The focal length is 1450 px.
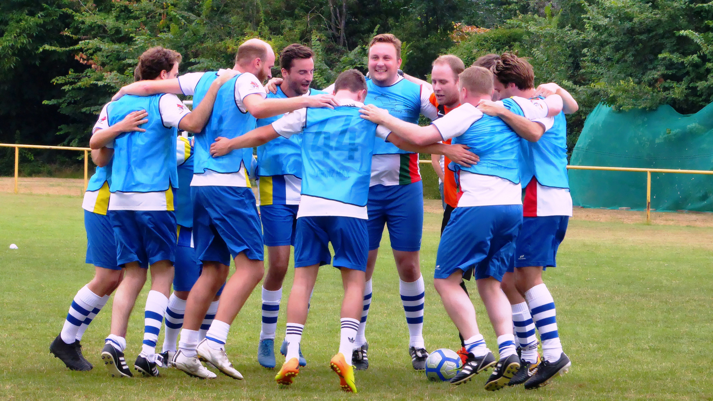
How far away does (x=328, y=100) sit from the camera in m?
8.66

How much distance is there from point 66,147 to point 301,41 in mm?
13038

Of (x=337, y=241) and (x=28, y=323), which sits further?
(x=28, y=323)

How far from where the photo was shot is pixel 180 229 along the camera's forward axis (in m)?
10.2

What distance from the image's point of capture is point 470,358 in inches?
334

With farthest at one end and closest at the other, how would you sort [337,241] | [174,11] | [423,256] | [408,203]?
[174,11] > [423,256] > [408,203] > [337,241]

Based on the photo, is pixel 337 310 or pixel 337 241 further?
pixel 337 310

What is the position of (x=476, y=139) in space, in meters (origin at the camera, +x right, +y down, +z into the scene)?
(0.72, -0.36, 8.66)

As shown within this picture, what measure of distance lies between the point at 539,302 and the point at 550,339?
283mm

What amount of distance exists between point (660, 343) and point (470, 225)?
141 inches

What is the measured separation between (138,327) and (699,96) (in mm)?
30016

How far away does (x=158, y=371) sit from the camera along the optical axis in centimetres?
903

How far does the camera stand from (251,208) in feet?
30.1

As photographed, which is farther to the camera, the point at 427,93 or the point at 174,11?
the point at 174,11

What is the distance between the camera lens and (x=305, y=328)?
12437mm

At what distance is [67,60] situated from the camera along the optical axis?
6147 cm

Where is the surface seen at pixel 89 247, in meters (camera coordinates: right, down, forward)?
(-1.80, 0.31, 9.75)

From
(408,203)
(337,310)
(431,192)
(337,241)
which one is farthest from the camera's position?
(431,192)

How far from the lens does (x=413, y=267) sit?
33.9 ft

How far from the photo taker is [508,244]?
870cm

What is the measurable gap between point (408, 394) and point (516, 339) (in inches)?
111

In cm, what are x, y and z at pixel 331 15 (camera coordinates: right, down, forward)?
(-94, -701, 5503)

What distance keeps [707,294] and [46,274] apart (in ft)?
25.0
